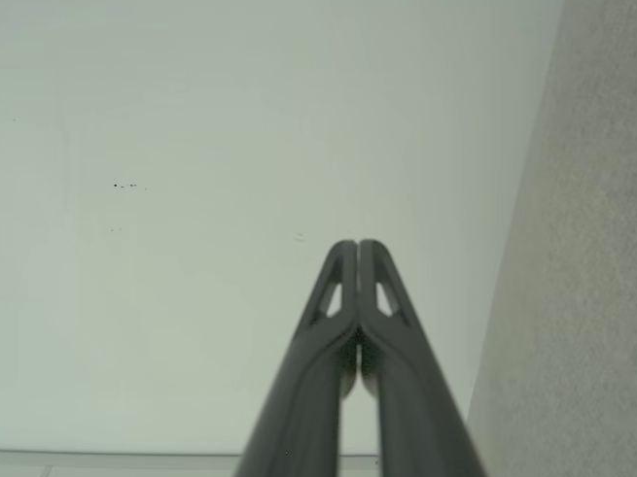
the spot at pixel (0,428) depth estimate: 1.047m.
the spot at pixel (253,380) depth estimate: 0.905m.
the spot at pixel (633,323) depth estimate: 0.209m.
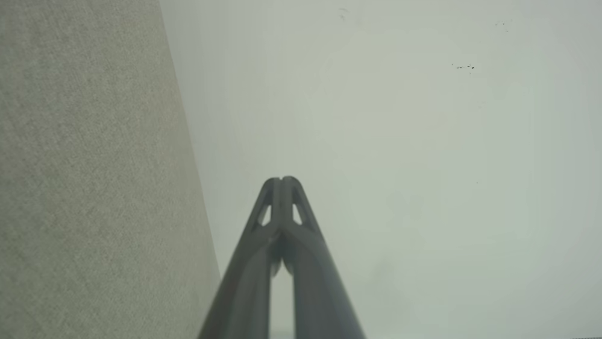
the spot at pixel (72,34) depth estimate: 0.163m.
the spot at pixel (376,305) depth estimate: 1.048m.
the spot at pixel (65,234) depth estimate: 0.163m.
